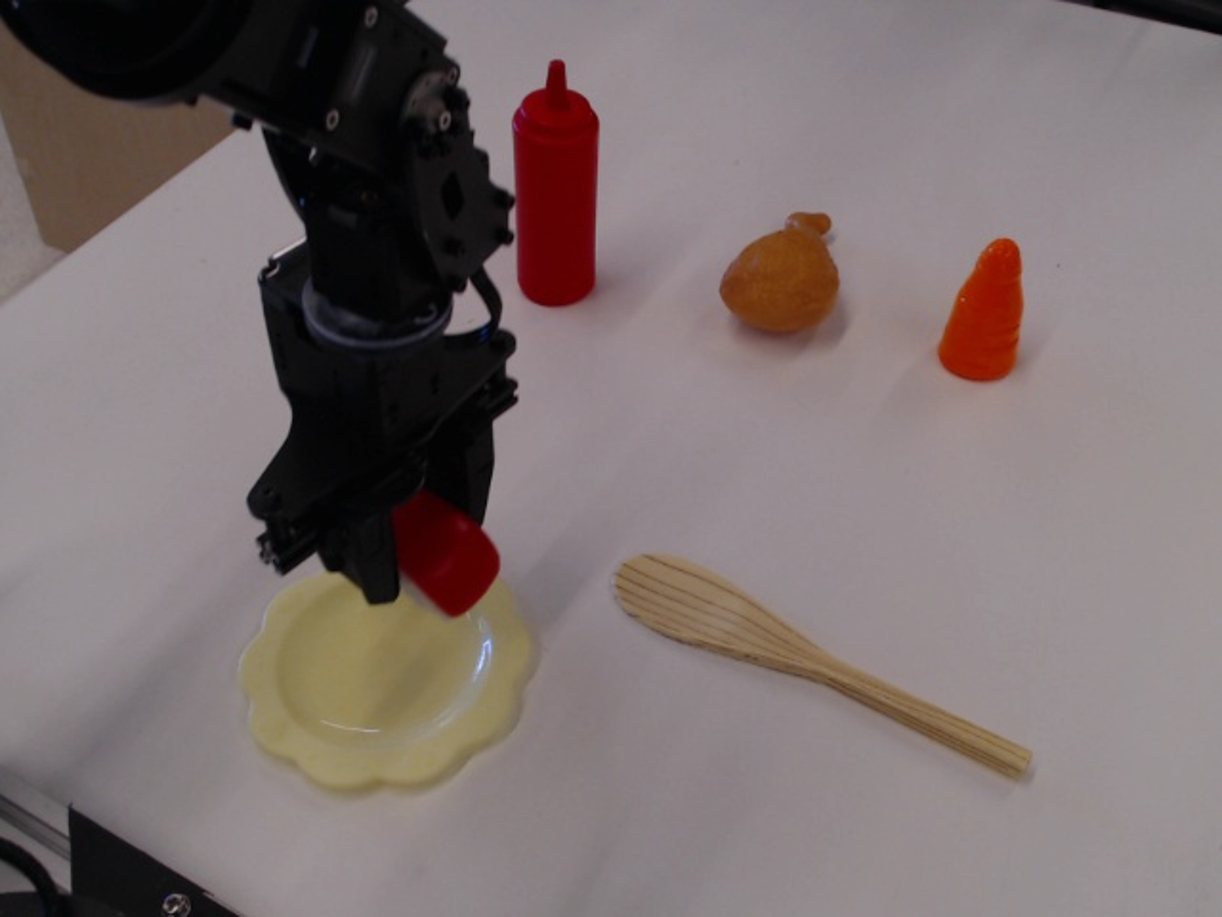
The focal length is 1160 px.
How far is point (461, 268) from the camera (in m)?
0.304
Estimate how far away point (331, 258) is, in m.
0.298
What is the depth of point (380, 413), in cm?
32.5
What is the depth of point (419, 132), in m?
0.260
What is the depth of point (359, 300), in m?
0.303
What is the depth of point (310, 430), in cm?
34.1
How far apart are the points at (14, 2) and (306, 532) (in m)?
0.178
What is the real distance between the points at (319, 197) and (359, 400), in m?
0.061
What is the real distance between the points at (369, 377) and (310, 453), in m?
0.036
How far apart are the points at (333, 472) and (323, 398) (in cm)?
2.4
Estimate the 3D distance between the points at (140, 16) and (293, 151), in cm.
10.6
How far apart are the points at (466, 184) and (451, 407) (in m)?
0.085
